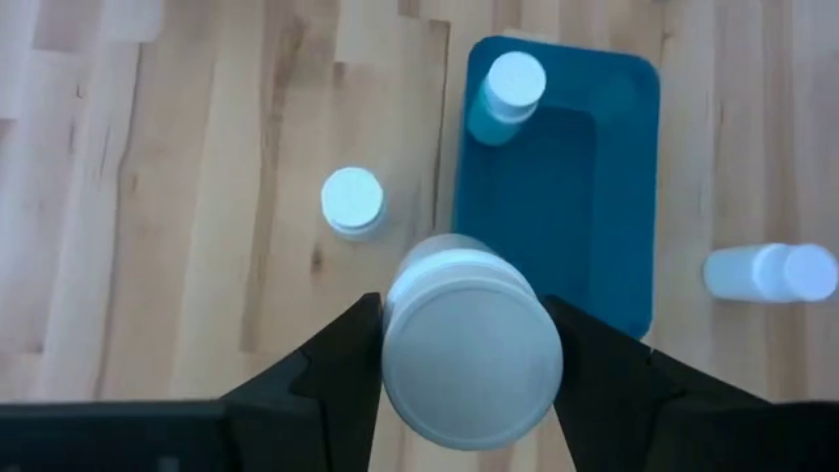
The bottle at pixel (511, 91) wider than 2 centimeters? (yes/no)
yes
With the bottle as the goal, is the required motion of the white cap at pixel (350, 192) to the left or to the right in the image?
right
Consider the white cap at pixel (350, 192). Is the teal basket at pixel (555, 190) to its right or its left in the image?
right
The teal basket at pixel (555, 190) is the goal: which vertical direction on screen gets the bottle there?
down
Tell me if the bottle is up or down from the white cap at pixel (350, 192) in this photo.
up
